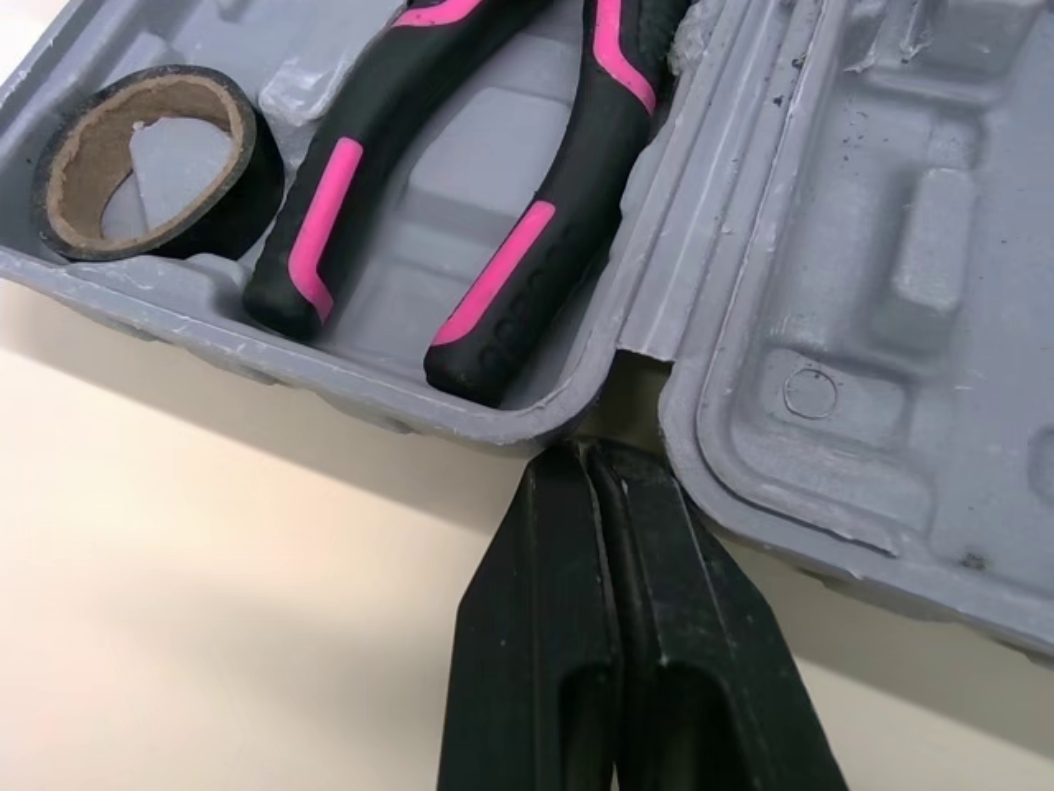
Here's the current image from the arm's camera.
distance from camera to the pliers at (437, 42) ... 4in.
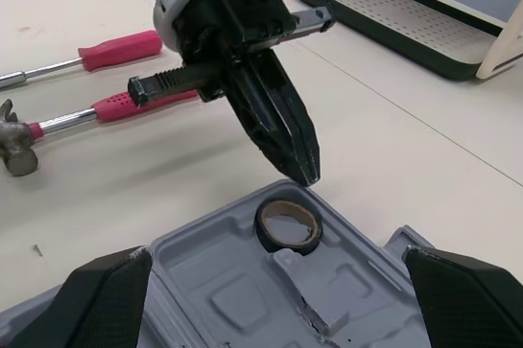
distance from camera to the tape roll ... 10in.
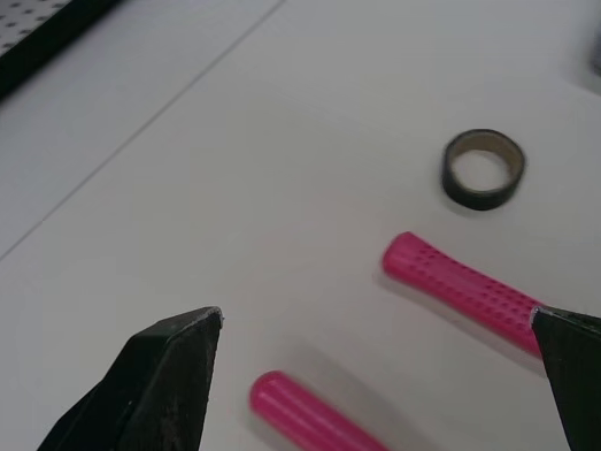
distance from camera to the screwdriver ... 7in.
